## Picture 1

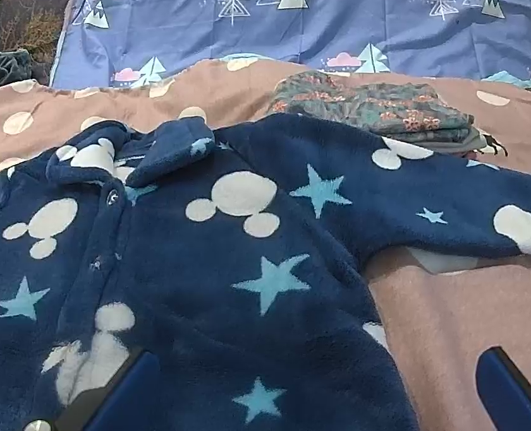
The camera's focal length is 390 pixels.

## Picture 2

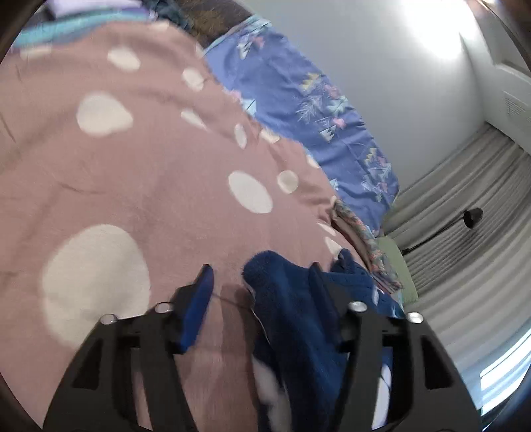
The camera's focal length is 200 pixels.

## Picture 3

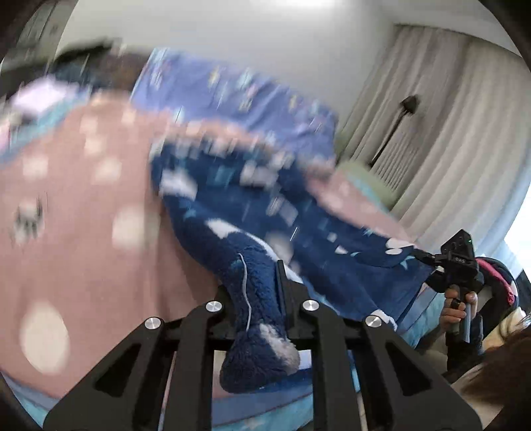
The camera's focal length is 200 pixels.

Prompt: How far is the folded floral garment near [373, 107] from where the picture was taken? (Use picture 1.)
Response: 15.6 in.

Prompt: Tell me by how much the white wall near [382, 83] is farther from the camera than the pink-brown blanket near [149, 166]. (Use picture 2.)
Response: 30.5 in.

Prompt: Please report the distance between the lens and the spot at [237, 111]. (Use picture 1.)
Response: 26.4 in.

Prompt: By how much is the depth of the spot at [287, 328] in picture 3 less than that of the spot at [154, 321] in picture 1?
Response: 6.6 in.

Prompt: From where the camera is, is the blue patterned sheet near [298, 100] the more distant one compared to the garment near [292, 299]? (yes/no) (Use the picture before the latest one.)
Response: Yes.

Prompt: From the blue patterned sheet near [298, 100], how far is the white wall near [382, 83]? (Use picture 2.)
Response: 25.8 in.

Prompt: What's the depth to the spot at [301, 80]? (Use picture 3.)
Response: 53.3 in.

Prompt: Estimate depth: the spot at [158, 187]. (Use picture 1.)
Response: 14.3 in.

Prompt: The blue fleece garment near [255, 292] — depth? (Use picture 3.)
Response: 3.6 in.

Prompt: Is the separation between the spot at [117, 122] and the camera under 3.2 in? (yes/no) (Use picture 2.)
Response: No.

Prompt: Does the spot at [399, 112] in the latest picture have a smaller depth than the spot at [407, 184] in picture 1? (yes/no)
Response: No.

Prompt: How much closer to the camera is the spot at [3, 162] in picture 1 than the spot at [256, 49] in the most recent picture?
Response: 20.4 in.

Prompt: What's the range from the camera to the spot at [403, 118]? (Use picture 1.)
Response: 14.8 in.

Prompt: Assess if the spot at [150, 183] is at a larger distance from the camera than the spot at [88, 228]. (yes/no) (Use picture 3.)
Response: Yes.

